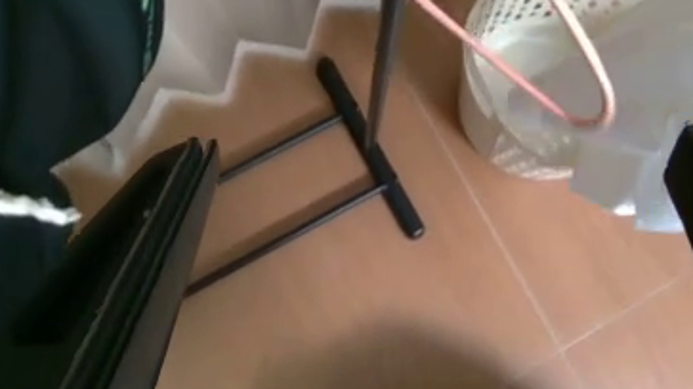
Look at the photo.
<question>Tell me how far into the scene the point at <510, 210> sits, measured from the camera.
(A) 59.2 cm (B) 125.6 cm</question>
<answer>B</answer>
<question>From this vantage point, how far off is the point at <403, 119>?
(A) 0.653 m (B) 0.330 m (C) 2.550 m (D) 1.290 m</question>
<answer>D</answer>
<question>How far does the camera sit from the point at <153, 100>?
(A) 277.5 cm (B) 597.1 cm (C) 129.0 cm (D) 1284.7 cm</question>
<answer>C</answer>
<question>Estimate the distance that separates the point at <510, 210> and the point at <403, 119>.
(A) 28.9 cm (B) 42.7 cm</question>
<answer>A</answer>
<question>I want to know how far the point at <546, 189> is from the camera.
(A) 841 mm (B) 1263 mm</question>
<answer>B</answer>
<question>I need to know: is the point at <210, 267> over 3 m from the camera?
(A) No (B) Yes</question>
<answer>A</answer>
